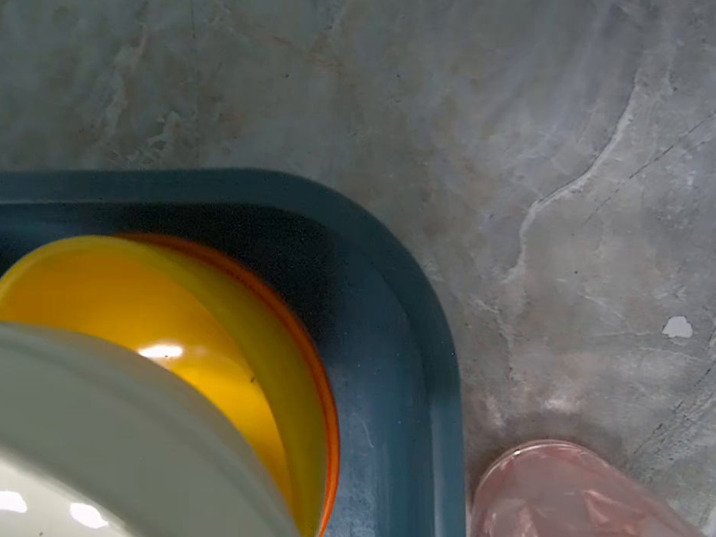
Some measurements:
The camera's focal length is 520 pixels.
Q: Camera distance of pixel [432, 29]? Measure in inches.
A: 7.3 inches
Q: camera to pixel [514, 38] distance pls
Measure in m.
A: 0.183 meters
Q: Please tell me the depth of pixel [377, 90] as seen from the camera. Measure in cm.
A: 18.7 centimeters
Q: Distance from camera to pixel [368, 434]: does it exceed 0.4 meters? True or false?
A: False
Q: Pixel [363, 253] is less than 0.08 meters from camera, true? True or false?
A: False
